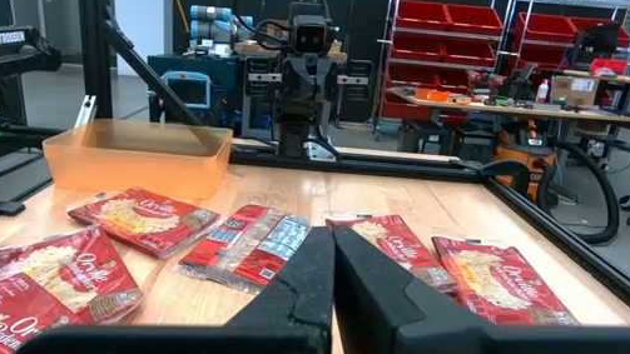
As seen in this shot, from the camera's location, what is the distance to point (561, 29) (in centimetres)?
381.1

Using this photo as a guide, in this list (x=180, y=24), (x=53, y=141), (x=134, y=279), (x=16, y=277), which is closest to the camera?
(x=16, y=277)

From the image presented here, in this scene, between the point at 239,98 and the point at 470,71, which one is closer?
the point at 239,98

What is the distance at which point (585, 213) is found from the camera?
9.913 ft

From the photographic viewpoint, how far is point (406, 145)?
10.405ft

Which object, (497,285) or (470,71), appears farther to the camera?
(470,71)

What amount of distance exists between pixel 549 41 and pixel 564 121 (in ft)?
3.151

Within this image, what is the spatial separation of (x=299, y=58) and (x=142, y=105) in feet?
12.425

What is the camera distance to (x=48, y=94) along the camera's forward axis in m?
3.640

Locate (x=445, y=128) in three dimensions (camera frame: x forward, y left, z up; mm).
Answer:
(3043, -951, 360)

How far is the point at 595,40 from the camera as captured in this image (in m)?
3.697

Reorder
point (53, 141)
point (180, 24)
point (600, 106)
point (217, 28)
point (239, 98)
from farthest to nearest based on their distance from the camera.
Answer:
point (180, 24)
point (600, 106)
point (239, 98)
point (217, 28)
point (53, 141)

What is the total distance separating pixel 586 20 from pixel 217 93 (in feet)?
11.633

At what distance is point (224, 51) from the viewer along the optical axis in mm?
2574

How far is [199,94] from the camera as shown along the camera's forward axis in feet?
8.581

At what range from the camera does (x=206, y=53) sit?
262.4cm

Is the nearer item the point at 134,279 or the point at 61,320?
the point at 61,320

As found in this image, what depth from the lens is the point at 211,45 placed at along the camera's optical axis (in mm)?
2609

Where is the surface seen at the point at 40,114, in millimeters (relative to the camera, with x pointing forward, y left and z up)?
(3310, 2350, 537)

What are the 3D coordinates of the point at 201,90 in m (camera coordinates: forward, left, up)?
(2.596, 0.744, 0.562)

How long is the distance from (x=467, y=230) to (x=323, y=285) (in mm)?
547

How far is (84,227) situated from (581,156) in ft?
11.180

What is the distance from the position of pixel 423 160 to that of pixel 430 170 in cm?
5.5
